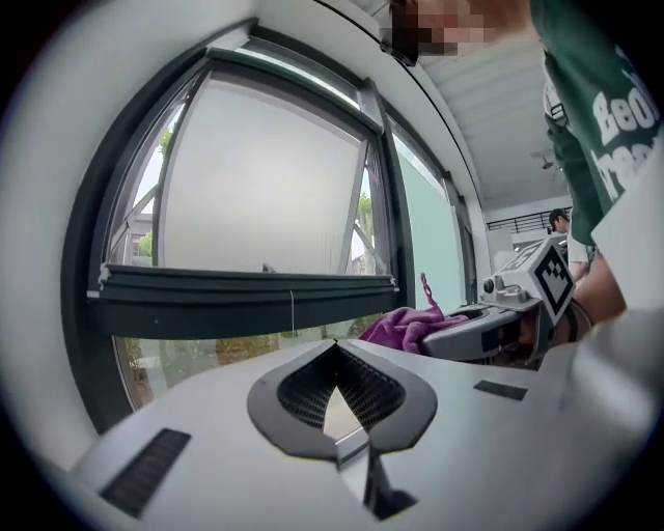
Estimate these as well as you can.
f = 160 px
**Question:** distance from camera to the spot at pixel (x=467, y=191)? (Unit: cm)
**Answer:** Roughly 205.7 centimetres.

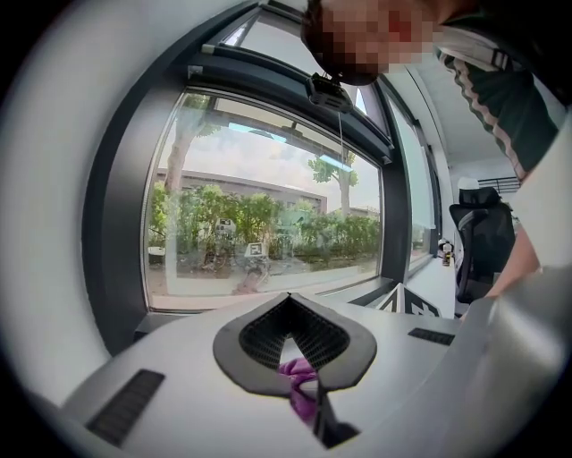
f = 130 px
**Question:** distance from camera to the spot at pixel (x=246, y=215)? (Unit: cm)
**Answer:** Roughly 31.5 centimetres.

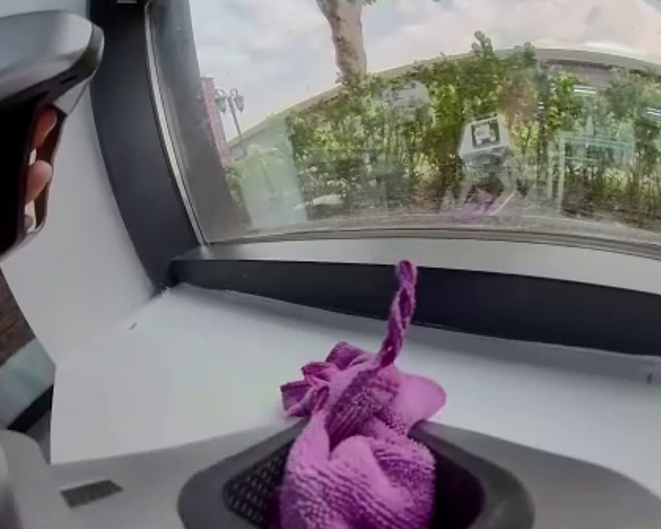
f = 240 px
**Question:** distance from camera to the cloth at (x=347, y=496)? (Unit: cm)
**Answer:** Roughly 5.2 centimetres.

